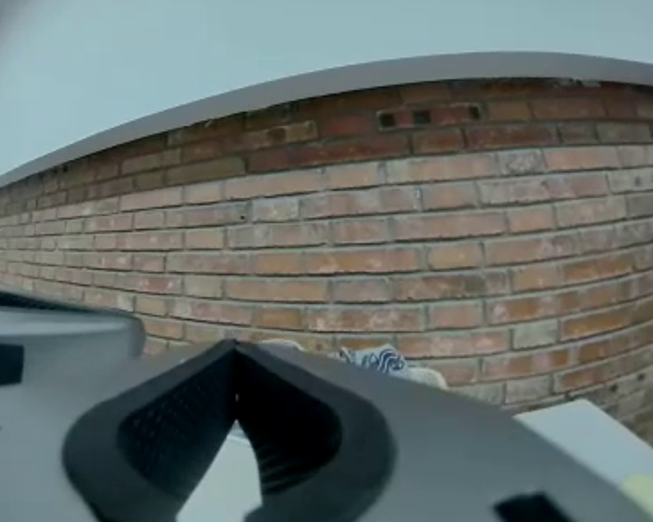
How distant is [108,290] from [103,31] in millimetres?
771

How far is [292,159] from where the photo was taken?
56.0 centimetres

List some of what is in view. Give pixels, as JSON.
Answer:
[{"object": "patterned garment", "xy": [373, 362]}]

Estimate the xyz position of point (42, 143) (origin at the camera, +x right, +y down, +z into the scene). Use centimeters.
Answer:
(-83.1, -33.1, 46.8)

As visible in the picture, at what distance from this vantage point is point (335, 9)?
0.386m

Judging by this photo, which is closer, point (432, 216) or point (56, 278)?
point (432, 216)

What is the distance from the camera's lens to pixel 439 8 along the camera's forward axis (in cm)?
37.4

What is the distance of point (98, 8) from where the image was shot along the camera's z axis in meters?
0.388

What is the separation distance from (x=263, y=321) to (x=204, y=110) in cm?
48.2

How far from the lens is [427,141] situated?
53.2 cm

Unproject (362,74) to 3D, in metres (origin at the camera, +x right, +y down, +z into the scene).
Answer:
(0.083, -0.331, 0.435)

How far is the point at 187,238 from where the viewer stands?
596 millimetres

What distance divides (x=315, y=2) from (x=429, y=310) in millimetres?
633

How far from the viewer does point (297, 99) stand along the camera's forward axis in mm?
502

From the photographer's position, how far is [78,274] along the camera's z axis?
644 mm

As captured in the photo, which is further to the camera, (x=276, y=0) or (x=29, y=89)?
(x=29, y=89)

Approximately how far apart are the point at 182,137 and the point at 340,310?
1.876 feet
